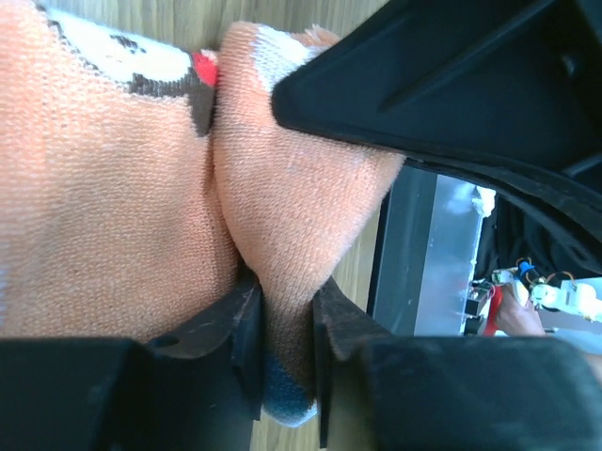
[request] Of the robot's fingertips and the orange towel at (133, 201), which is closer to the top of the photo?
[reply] the orange towel at (133, 201)
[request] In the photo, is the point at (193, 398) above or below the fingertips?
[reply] below
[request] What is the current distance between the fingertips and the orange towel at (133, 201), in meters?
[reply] approx. 0.071 meters
